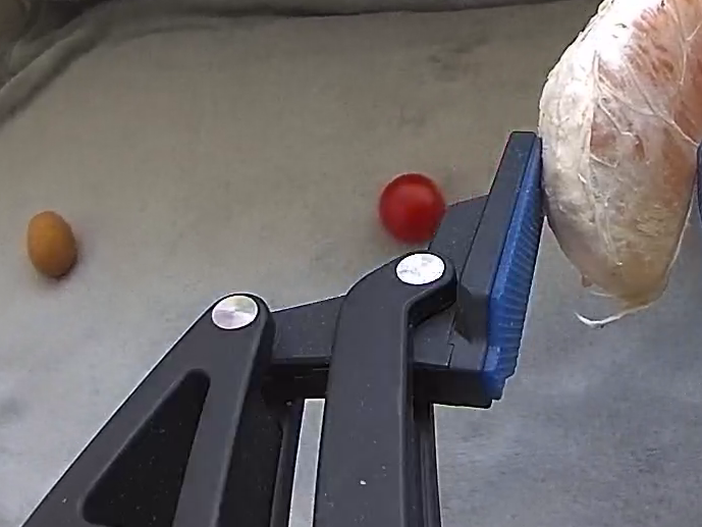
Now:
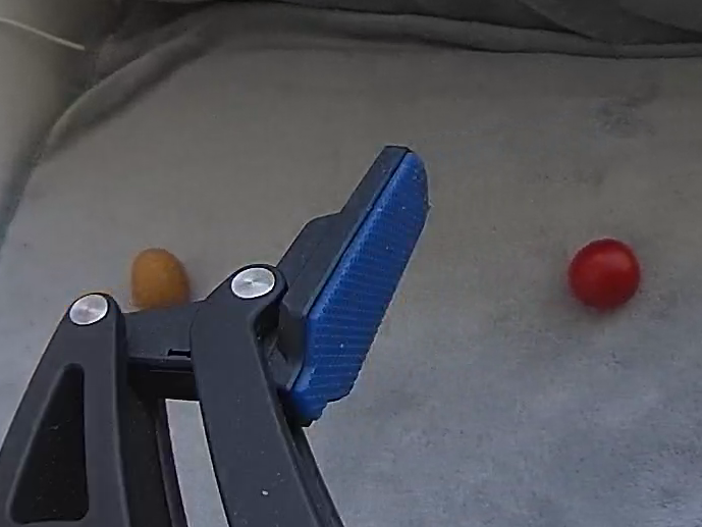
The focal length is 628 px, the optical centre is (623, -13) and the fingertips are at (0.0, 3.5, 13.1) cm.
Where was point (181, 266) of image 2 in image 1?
[68, 226]
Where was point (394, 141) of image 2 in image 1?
[248, 103]
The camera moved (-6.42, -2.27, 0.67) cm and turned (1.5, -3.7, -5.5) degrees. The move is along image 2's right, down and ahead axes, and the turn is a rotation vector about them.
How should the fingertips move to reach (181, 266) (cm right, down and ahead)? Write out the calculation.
Match in image 1: (68, 226)
Lens distortion: large, but it has little effect on this depth
With the camera's turn undone = (68, 226) rotated by (-1.5, 3.7, 5.5) degrees = (112, 181)
Shift in y = 181 - 266 = -85 px
Pixels from centre = 181 - (-13) = 194 px
Depth = (focal length * move down - pixels from centre * move ahead) / shift = (628 * (-2.27) - 194 * 0.67) / (-85) = (-1425.56 - 129.98) / (-85) = -1555.54 / (-85) = 18.3 cm
Right of the camera ≈ -17.4 cm
Down from the camera ≈ 10.9 cm
From the fingertips = (right, down, depth) - fingertips = (-17.4, 10.9, 18.3) - (0.0, 3.5, 13.1) = (-17.4, 7.4, 5.2) cm
Would the fingertips close on that exact spot? no
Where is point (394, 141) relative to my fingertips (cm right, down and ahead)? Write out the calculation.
Match in image 1: (248, 103)
Lens distortion: too large to triangulate
Depth ≈ 25.2 cm
Right of the camera ≈ -9.9 cm
Down from the camera ≈ 6.6 cm
From the fingertips = (right, down, depth) - fingertips = (-9.9, 6.6, 25.2) - (0.0, 3.5, 13.1) = (-9.9, 3.1, 12.1) cm
Would the fingertips close on that exact spot? no
